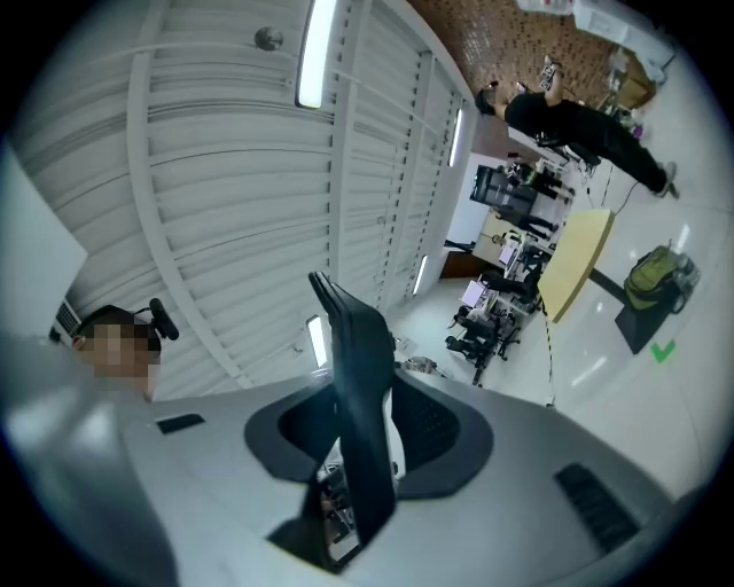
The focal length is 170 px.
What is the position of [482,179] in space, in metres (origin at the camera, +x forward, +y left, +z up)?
(4.546, -3.709, 3.653)

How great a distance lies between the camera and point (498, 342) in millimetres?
2771

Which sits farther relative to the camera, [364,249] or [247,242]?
[364,249]

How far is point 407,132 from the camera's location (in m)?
2.10

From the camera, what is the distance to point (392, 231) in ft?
10.29

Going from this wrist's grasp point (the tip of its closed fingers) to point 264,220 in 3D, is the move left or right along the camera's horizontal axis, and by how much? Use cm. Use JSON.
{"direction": "left", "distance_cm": 98.4}

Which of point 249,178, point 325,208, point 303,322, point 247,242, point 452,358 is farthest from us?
point 452,358

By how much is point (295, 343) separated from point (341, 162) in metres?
2.54

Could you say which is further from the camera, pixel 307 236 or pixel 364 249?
pixel 364 249

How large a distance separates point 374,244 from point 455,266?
3.98 meters

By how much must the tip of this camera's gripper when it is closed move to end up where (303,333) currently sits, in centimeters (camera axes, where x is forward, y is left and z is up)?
(248.3, 103.0, -61.9)

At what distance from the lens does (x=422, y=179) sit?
298.1 cm

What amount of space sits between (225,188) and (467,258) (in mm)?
6318

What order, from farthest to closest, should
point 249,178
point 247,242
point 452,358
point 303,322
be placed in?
point 452,358
point 303,322
point 247,242
point 249,178

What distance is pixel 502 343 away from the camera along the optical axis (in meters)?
2.76

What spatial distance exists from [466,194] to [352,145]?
5060 mm

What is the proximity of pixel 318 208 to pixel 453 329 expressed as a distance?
2.98m

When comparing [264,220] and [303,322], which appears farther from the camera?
[303,322]

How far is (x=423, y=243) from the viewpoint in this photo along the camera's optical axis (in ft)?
14.05

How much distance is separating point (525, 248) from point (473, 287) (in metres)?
1.50

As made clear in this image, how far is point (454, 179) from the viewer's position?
3.43m

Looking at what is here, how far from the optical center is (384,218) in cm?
279.5

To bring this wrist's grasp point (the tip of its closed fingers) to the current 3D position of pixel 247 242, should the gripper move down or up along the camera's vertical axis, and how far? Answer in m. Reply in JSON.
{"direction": "up", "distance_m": 0.502}

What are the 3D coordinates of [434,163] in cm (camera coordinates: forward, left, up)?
(295.5, -131.6, 258.8)

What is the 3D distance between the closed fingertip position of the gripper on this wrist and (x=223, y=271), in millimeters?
1847

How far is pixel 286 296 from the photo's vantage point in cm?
205.4

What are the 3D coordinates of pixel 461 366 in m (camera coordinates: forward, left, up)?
(3.519, -2.108, -1.740)
